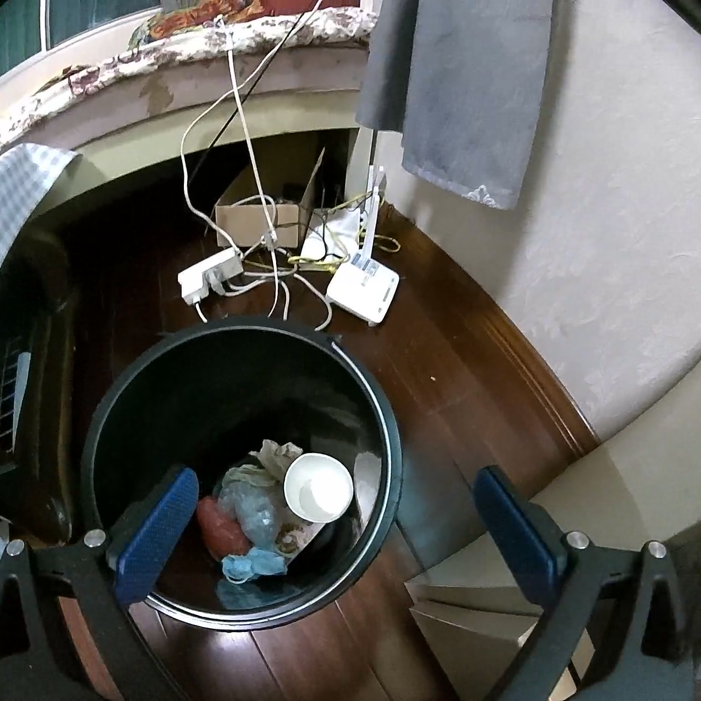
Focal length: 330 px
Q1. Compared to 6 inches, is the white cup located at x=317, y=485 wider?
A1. no

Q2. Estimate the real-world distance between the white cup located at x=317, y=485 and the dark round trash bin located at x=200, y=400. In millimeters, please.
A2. Close to 147 millimeters.

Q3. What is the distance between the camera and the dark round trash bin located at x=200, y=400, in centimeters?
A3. Its depth is about 31.9 centimeters.

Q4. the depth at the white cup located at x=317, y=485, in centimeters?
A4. 32.0 centimeters or so.

